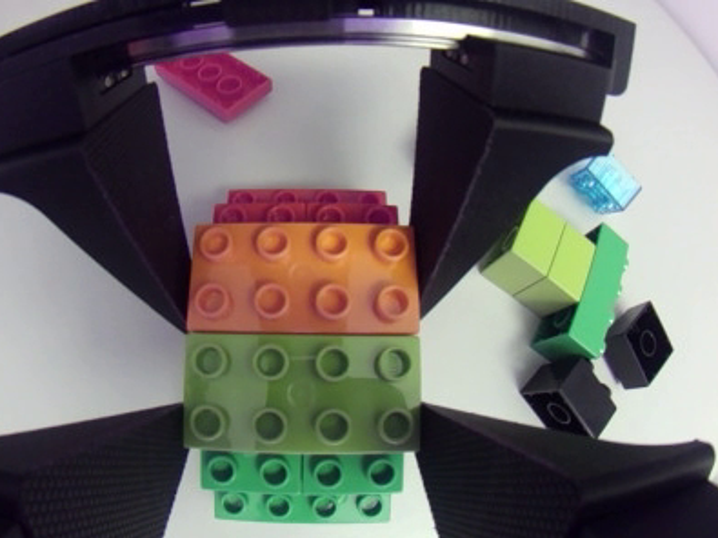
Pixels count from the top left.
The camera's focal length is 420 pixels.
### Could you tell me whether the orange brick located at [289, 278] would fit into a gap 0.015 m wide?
nope

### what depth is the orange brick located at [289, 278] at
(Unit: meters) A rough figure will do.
The camera is 0.12 m from the orange brick located at [289, 278].

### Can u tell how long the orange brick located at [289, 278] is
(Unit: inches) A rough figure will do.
around 3 in

